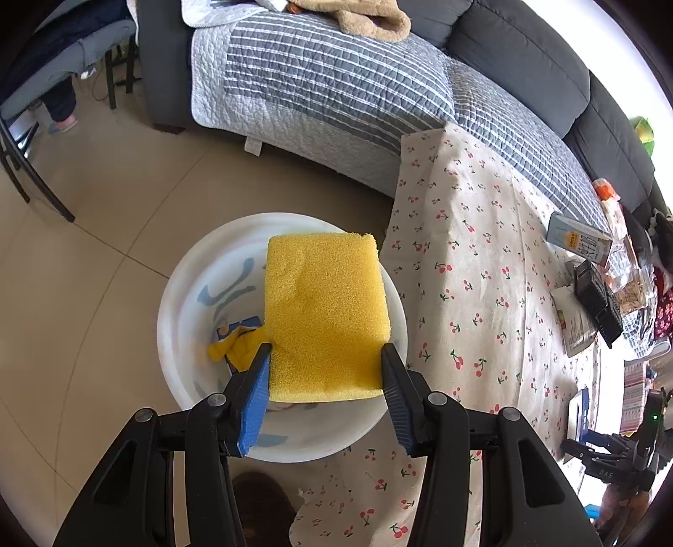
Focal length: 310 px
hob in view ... no
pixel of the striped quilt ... [319, 84]
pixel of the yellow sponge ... [324, 311]
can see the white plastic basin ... yes
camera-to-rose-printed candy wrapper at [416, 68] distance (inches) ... no rose-printed candy wrapper in this image
